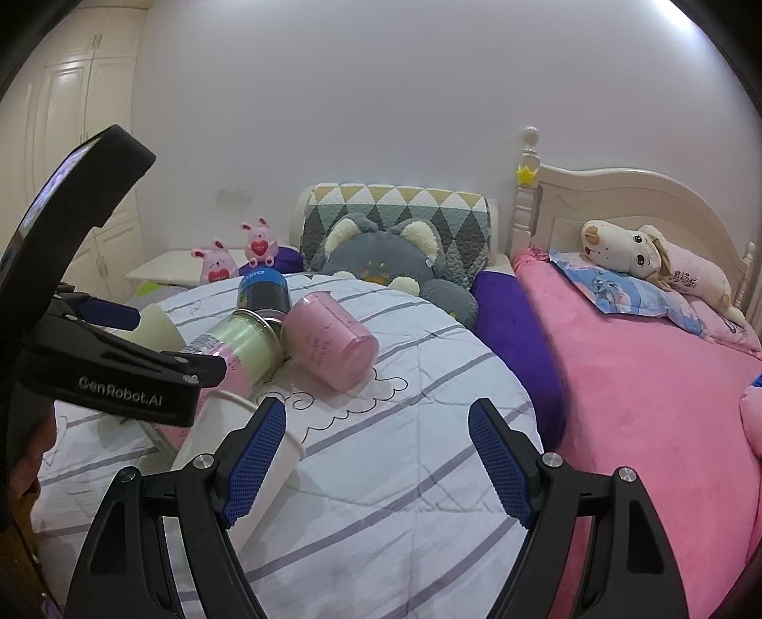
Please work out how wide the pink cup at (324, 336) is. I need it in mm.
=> 56 millimeters
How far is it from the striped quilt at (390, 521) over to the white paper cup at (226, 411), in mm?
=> 113 millimeters
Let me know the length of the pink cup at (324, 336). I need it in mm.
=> 85 millimeters
